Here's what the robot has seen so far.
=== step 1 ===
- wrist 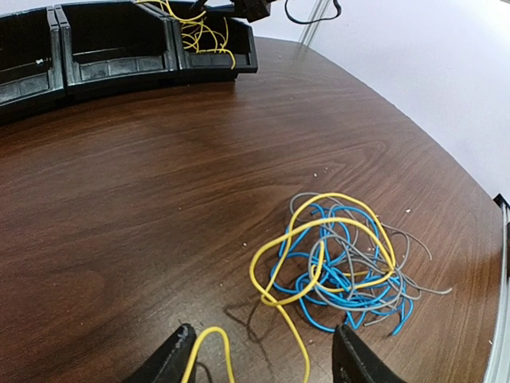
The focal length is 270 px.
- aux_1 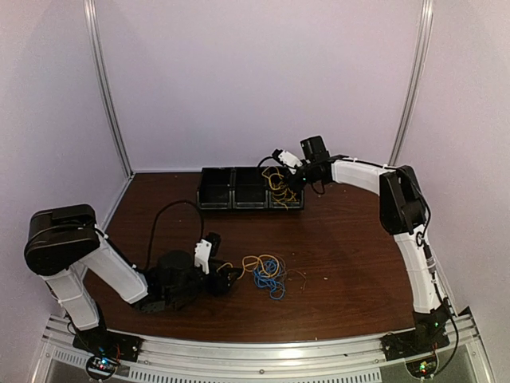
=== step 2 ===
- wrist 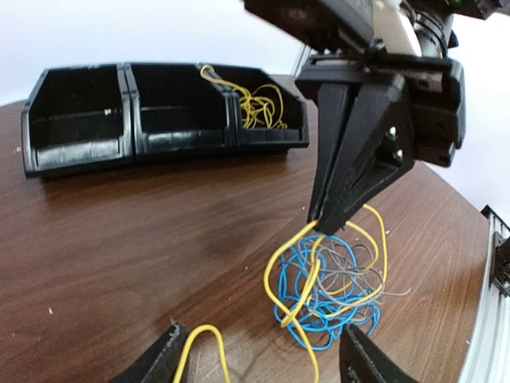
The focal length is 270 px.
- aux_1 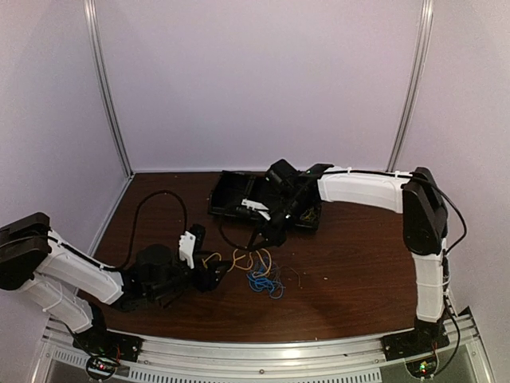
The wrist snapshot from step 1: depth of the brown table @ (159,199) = 18.4cm
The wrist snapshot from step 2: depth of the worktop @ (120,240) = 21.7cm
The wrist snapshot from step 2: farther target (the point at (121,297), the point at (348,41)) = the point at (121,297)
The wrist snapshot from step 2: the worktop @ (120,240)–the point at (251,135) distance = 19.8cm
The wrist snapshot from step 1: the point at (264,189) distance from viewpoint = 22.6cm
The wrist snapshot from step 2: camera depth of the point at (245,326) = 19.5cm
